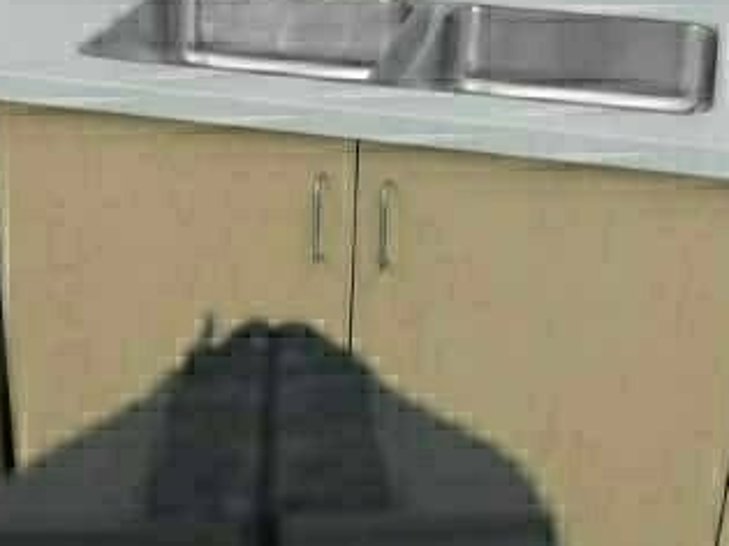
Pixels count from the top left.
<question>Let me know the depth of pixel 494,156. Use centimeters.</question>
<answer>~149.1 cm</answer>
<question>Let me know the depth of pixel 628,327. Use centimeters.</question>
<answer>~154.1 cm</answer>
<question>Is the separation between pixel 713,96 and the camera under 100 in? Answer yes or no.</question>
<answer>Yes</answer>
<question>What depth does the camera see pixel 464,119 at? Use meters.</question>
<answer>~1.482 m</answer>
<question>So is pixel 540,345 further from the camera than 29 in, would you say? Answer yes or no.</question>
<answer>Yes</answer>
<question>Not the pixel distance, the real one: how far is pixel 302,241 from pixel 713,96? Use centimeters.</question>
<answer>~46.2 cm</answer>
